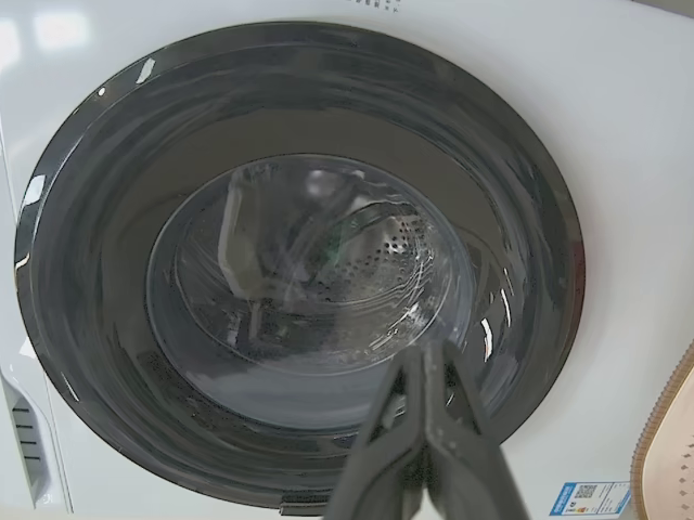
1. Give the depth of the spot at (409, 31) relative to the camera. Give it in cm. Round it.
About 38 cm
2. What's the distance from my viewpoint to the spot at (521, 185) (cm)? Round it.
About 41 cm
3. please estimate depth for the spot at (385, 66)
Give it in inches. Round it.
About 15 in
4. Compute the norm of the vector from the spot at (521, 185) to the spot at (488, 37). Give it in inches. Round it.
About 5 in
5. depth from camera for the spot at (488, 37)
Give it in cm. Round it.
About 38 cm
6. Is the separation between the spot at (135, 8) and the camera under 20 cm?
No
